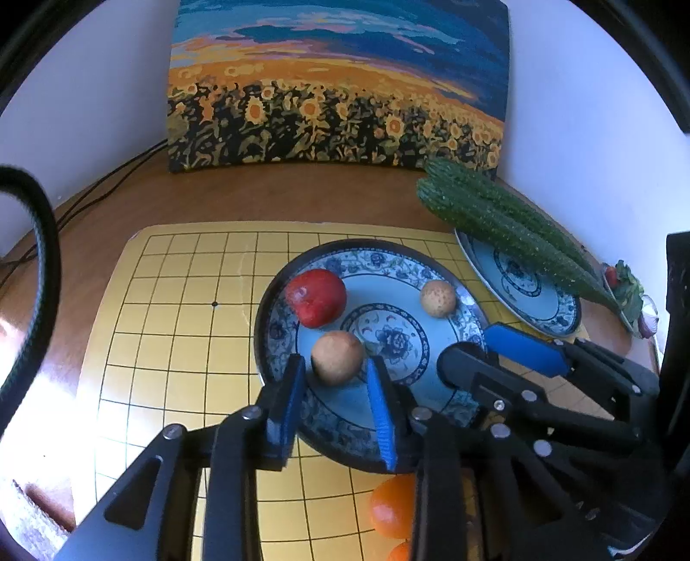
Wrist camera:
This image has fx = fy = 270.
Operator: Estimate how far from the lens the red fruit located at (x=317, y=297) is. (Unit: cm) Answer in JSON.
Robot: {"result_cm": 13.1}
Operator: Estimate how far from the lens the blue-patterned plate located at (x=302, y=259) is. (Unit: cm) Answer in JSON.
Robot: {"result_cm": 16.5}
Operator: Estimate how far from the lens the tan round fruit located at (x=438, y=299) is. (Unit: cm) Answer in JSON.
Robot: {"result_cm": 15.3}
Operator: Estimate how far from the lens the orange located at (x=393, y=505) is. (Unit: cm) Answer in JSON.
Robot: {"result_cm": 7.8}
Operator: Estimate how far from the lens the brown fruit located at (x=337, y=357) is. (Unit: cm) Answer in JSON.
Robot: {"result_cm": 11.6}
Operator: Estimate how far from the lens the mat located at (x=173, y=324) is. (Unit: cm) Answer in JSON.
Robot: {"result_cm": 13.8}
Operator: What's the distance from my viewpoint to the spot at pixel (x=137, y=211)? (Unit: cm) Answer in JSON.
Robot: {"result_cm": 19.9}
